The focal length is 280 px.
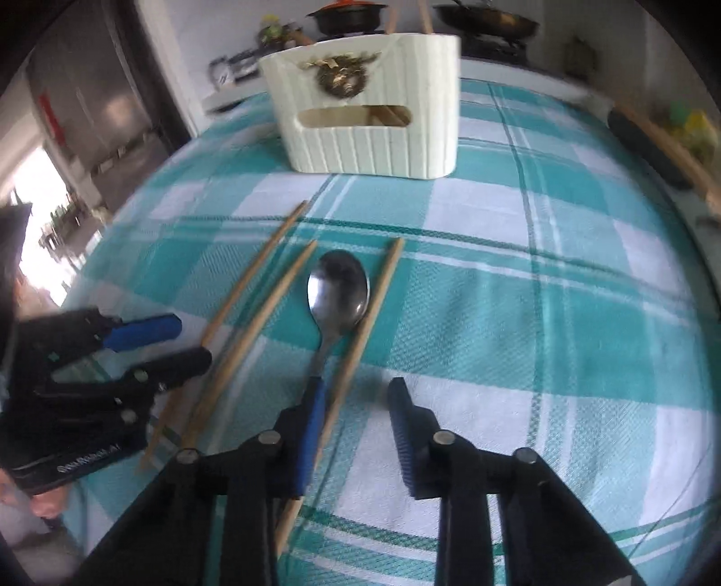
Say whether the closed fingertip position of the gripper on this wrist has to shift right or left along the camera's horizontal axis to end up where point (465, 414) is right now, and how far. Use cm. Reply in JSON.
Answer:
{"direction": "right", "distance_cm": 5.0}

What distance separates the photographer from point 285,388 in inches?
5.29

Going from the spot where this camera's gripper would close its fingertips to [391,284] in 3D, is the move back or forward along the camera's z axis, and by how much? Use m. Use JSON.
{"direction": "forward", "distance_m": 0.029}

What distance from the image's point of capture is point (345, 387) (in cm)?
12.9

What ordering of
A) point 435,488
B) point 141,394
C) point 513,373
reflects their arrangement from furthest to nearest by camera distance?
1. point 513,373
2. point 141,394
3. point 435,488

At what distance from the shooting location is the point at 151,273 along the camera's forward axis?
0.207 metres

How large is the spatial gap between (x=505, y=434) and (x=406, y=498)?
2.10 inches

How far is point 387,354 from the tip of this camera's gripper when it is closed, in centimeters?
2.3

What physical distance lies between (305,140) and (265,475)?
243 mm

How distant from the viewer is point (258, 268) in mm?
182

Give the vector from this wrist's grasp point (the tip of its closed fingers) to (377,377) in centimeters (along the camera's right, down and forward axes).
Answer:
(1.0, -0.5, 0.2)

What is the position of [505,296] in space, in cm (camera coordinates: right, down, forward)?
(8.6, -0.8, 14.2)

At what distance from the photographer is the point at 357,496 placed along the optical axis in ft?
0.335

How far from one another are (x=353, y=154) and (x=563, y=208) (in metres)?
0.186

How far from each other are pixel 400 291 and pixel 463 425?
0.080 metres

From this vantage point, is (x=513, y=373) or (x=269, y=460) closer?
(x=269, y=460)

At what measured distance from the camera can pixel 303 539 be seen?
9.2 cm

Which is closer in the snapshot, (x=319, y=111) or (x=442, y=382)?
(x=442, y=382)

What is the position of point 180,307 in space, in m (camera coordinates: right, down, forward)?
(-0.130, -0.003, 0.177)

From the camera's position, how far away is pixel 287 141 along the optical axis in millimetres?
215

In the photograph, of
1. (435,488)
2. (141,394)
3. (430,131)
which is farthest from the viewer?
(430,131)

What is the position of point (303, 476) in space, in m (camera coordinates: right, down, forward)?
(-0.015, 0.046, 0.067)

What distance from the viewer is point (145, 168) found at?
0.740m

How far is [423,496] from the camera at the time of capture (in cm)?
6.5

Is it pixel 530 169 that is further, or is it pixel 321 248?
pixel 530 169

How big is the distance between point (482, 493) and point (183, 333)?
18.9cm

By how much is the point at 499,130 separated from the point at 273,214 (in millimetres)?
294
